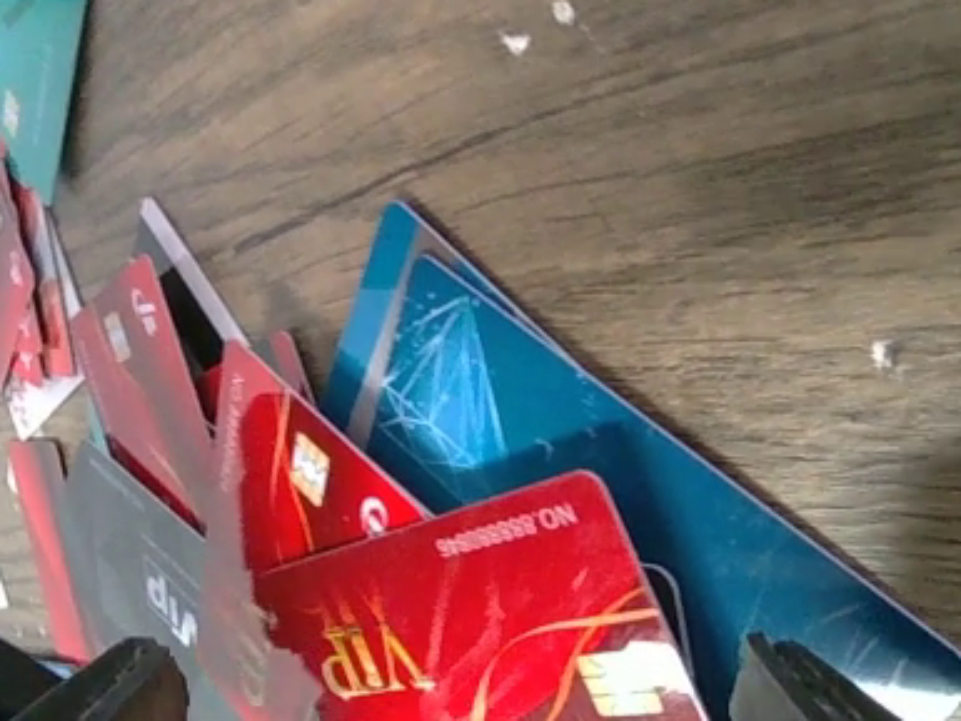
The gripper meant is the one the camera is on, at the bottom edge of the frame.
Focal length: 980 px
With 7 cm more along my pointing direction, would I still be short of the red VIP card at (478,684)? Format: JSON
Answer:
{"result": false}
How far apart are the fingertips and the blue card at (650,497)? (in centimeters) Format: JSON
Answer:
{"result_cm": 3.6}
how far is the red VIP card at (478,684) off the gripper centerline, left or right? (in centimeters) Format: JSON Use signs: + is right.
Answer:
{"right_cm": 0.3}
